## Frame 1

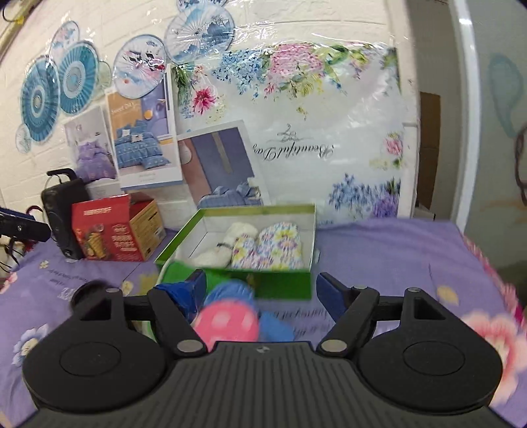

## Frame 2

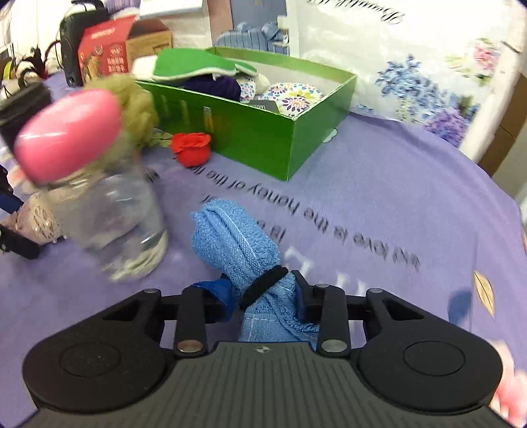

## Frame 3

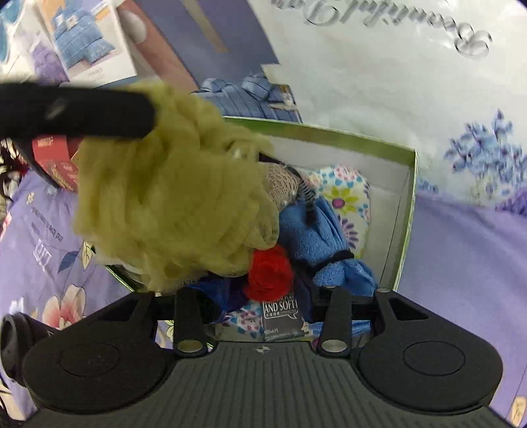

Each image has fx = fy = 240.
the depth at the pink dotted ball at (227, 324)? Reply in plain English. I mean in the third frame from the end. It's about 21.0 centimetres away.
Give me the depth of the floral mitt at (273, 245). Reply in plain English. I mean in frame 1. I'd say 48.5 centimetres.
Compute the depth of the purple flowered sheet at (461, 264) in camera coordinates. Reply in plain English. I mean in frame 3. Maybe 18.5 centimetres.
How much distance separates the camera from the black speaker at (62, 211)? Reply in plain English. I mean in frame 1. The camera is 50.4 centimetres from the black speaker at (62, 211).
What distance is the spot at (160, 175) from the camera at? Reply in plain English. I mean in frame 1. Somewhere near 53.5 centimetres.
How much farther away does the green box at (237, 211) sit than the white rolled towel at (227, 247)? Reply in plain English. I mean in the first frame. Around 7.4 centimetres, I think.
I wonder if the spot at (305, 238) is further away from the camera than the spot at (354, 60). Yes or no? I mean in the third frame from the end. yes
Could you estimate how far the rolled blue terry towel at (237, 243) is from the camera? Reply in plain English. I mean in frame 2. 12.7 centimetres from the camera.
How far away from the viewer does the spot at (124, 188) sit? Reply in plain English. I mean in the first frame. Roughly 57.2 centimetres.
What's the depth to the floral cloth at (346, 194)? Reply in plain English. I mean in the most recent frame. I'd estimate 23.5 centimetres.
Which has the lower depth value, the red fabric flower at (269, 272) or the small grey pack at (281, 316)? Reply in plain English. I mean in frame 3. the red fabric flower
